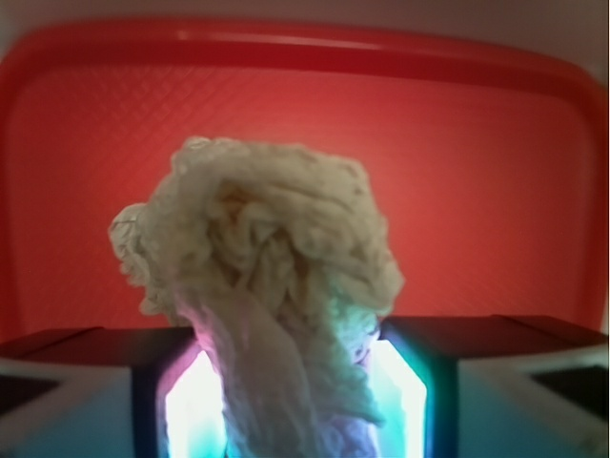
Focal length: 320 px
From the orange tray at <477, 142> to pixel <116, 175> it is 22.1 cm.
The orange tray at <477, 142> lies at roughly 19.6 cm from the camera.
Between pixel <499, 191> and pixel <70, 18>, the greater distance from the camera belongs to pixel <499, 191>.
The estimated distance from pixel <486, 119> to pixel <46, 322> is 30.4 cm.
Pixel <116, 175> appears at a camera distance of 17.6 cm.
